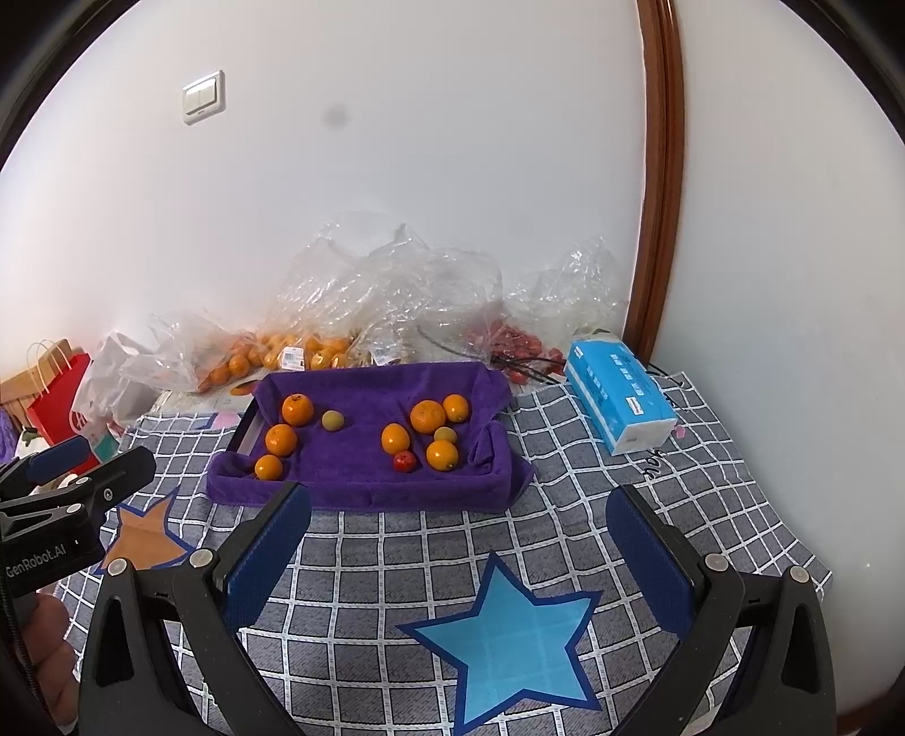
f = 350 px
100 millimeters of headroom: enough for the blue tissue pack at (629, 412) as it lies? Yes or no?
Yes
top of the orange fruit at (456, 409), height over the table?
About 30 millimeters
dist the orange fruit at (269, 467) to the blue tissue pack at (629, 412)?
About 407 millimeters
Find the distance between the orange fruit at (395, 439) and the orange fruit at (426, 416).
About 47 millimeters
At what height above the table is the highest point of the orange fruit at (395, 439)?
About 31 millimeters
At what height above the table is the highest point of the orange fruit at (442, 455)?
About 30 millimeters
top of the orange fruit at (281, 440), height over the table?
About 41 millimeters
